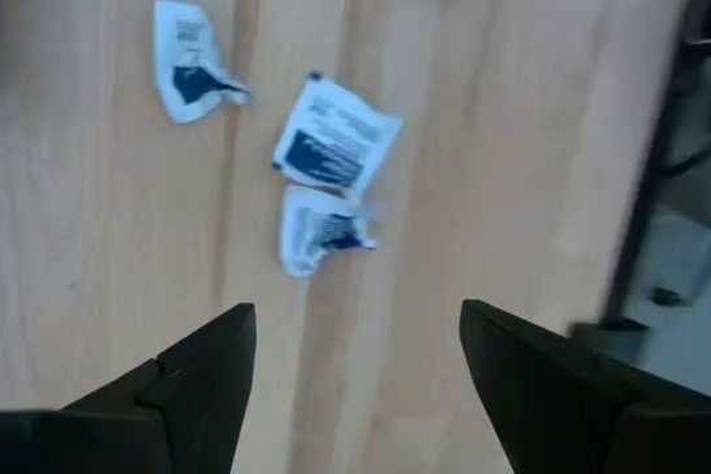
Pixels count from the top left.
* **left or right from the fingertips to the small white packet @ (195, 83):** Left
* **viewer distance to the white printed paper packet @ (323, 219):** 20 centimetres
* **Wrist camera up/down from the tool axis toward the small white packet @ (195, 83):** Up
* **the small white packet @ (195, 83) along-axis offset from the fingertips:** 9 centimetres
